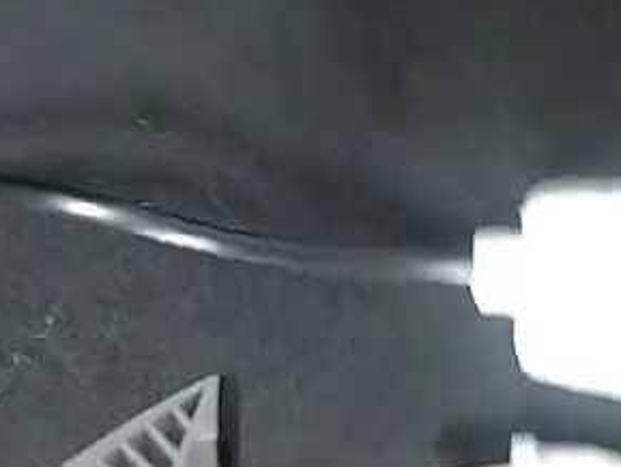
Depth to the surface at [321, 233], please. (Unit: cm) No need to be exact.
17 cm.
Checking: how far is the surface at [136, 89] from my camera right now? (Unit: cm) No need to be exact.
17 cm.
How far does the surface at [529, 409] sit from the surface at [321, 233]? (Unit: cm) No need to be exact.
5 cm.
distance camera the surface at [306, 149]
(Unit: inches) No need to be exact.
7 in.
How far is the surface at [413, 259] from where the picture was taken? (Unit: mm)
168 mm.
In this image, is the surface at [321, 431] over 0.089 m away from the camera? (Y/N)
Y.
